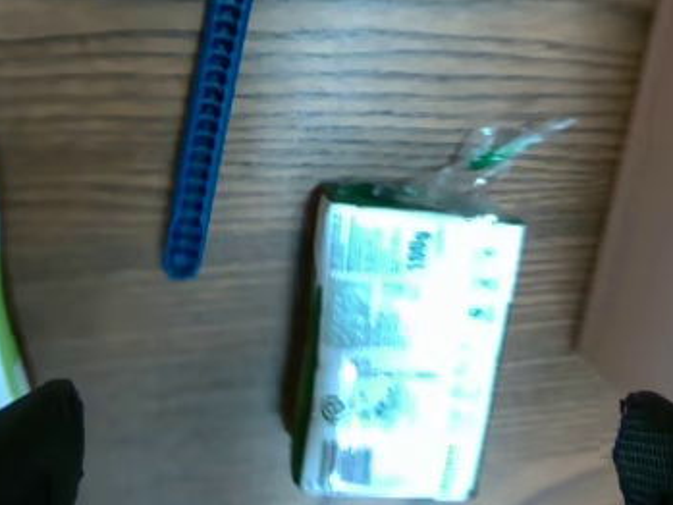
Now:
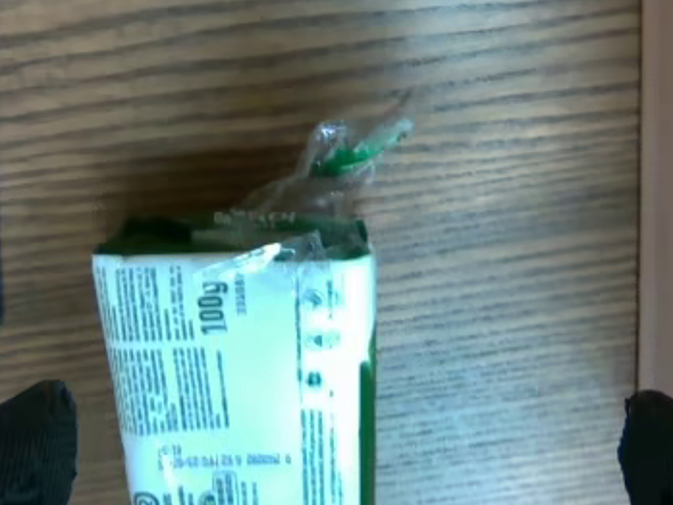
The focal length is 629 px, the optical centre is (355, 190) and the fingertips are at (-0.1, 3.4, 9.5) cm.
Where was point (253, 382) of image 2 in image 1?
[434, 312]
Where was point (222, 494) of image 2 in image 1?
[391, 400]
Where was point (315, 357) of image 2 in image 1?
[480, 296]
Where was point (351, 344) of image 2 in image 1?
[504, 288]
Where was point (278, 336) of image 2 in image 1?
[459, 277]
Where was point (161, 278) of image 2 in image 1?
[385, 225]
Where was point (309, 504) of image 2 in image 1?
[453, 412]
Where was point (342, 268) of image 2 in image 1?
[508, 230]
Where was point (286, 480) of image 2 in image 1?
[440, 392]
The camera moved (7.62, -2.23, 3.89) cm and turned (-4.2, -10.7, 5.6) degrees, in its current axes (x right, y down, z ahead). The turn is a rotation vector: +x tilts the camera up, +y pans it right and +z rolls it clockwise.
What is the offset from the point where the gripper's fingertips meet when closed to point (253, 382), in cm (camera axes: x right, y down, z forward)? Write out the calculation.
In image 1: (434, 312)
Lens distortion: small
Without the rotation = (434, 312) rotated by (4.2, 10.7, -5.6) degrees = (566, 255)
Shift in x = 566 − 253 = 313 px
Pixels from centre = 566 − 355 = 211 px
Depth = (focal length × move right − pixels from centre × move ahead) ÷ shift = (629 × 7.62 − 211 × 3.89) ÷ 313 = (4792.98 − 820.79) ÷ 313 = 3972.19 ÷ 313 = 12.7 cm
Right of the camera = (x − centre x) × depth ÷ focal length = (253 − 355) × 12.7 ÷ 629 = -2.1 cm
Down from the camera = (y − centre y) × depth ÷ focal length = (382 − 190) × 12.7 ÷ 629 = 3.9 cm
From the fingertips = (right, down, depth) − fingertips = (-2.1, 3.9, 12.7) − (-0.1, 3.4, 9.5) = (-2.0, 0.5, 3.2) cm
Would closing now pinch that exact spot? no
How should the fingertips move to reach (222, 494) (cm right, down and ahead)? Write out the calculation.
In image 1: (391, 400)
Lens distortion: small
Without the rotation = (391, 400) rotated by (4.2, 10.7, -5.6) degrees = (528, 345)
Shift in x = 528 − 222 = 306 px
Pixels from centre = 528 − 355 = 173 px
Depth = (focal length × move right − pixels from centre × move ahead) ÷ shift = (629 × 7.62 − 173 × 3.89) ÷ 306 = (4792.98 − 672.97) ÷ 306 = 4120.01 ÷ 306 = 13.5 cm
Right of the camera = (x − centre x) × depth ÷ focal length = (222 − 355) × 13.5 ÷ 629 = -2.9 cm
Down from the camera = (y − centre y) × depth ÷ focal length = (494 − 190) × 13.5 ÷ 629 = 6.5 cm
From the fingertips = (right, down, depth) − fingertips = (-2.9, 6.5, 13.5) − (-0.1, 3.4, 9.5) = (-2.8, 3.1, 4.0) cm
Would closing now pinch that exact spot? no
